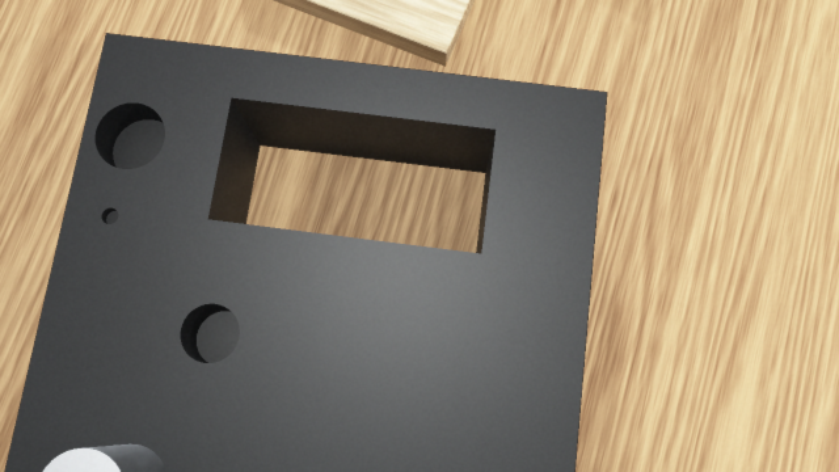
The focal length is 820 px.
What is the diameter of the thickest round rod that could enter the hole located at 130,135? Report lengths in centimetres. 2.8
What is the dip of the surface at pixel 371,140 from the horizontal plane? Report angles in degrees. 90
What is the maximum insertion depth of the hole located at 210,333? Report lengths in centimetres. 2.2
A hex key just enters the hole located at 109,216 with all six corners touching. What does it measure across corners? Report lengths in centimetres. 0.7
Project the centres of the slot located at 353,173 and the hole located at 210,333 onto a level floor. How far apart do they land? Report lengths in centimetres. 8.2
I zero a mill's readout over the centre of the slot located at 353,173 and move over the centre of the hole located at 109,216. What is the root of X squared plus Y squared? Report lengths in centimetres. 9.7
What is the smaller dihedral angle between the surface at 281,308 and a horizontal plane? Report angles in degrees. 0
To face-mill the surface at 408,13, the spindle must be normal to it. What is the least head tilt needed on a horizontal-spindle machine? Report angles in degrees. 90
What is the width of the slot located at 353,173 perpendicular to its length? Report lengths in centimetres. 5.1
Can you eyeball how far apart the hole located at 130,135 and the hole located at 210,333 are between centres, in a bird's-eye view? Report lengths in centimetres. 8.7
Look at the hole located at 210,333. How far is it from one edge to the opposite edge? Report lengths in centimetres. 2.3
